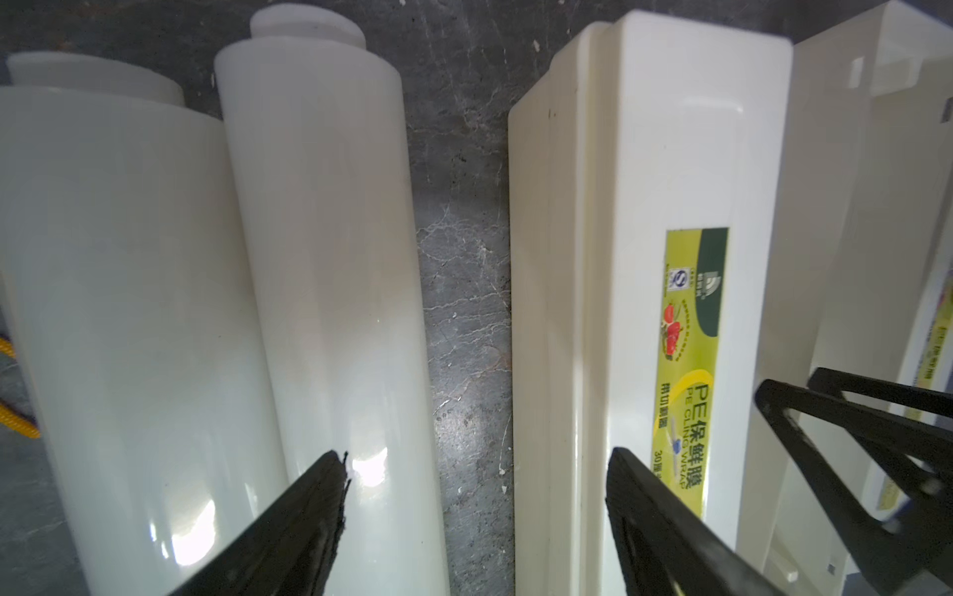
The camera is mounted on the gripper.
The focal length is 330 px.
Left or right: which way must the jaws travel to line up with the roll @ (312,98)?
(A) right
(B) left
Answer: B
How far is the roll @ (312,98) in front of your fingers, counting only the direction they point?
(A) 107 millimeters
(B) 60 millimeters
Answer: B
